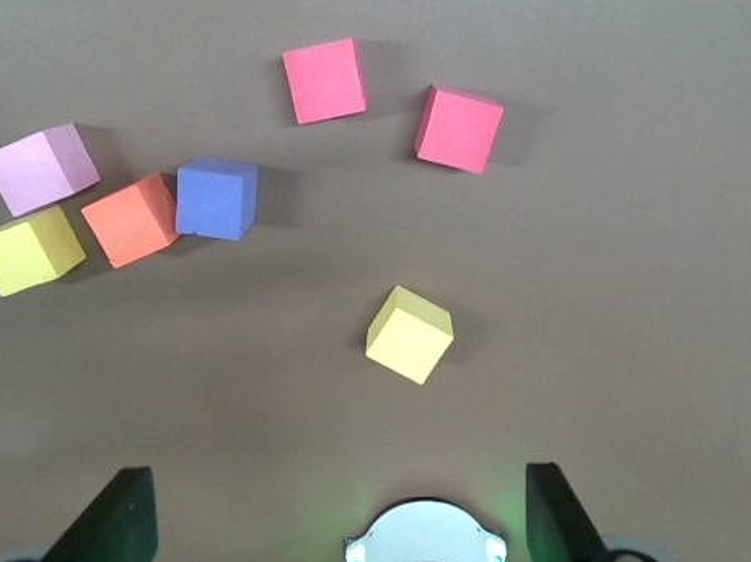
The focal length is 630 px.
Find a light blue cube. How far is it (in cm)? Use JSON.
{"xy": [214, 189], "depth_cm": 55.4}
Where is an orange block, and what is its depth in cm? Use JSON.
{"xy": [131, 222], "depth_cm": 56.6}
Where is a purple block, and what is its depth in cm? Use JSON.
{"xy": [44, 168], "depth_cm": 55.1}
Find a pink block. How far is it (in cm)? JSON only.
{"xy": [323, 72], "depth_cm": 52.2}
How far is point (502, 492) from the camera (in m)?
0.72
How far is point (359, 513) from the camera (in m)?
0.73
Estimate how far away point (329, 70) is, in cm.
52.1
